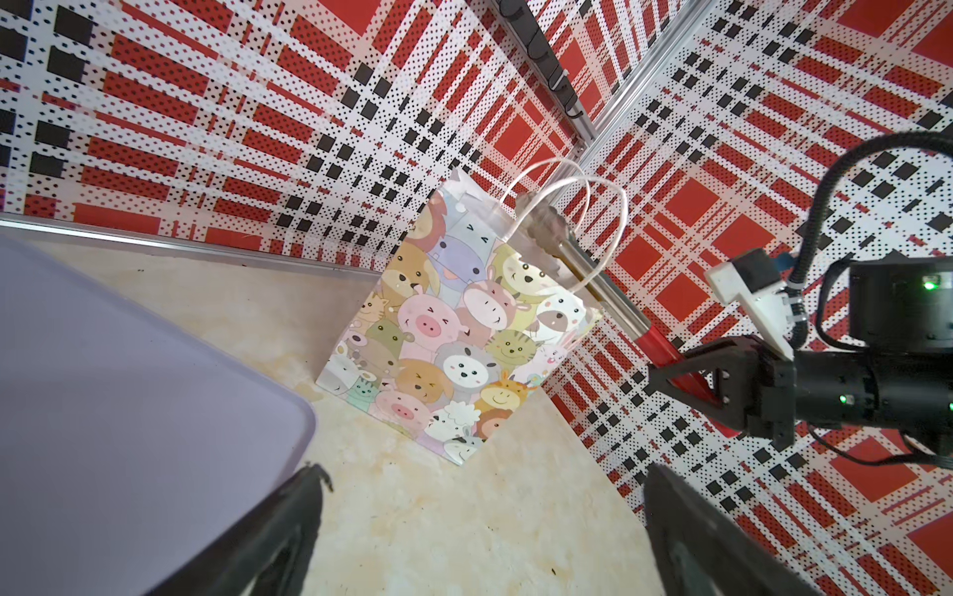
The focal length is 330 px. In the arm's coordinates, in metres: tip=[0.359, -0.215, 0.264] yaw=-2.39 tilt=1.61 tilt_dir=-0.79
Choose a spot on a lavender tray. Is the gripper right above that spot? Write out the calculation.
Lavender tray: at (129, 386)
Where the gripper would land: below the picture
Error right in the picture ≈ -0.179 m
Error up in the picture ≈ 0.159 m
Picture right, in the arm's axes = (cos(yaw), sin(yaw)) = (cos(-2.39), sin(-2.39)) = (-0.731, -0.683)
Picture up, in the arm's axes = (-sin(yaw), cos(yaw)) = (0.683, -0.731)
Move = error right · picture right + error up · picture up = -0.179 · (-0.731, -0.683) + 0.159 · (0.683, -0.731) = (0.239, 0.006) m
Target = tip + move = (0.359, -0.215) + (0.239, 0.006) = (0.598, -0.209) m
Length of the move = √(0.239² + 0.006²) = 0.239 m
Lined up (within 0.02 m)? 0.239 ≥ 0.02, so no
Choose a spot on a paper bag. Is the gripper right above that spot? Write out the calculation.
Paper bag: at (453, 331)
Where the gripper would land: below the picture
Error right in the picture ≈ 0.029 m
Error up in the picture ≈ 0.237 m
Picture right, in the arm's axes = (cos(yaw), sin(yaw)) = (cos(-2.39), sin(-2.39)) = (-0.731, -0.683)
Picture up, in the arm's axes = (-sin(yaw), cos(yaw)) = (0.683, -0.731)
Move = error right · picture right + error up · picture up = 0.029 · (-0.731, -0.683) + 0.237 · (0.683, -0.731) = (0.141, -0.193) m
Target = tip + move = (0.359, -0.215) + (0.141, -0.193) = (0.500, -0.408) m
Length of the move = √(0.141² + (-0.193)²) = 0.239 m
Lined up (within 0.02 m)? 0.239 ≥ 0.02, so no
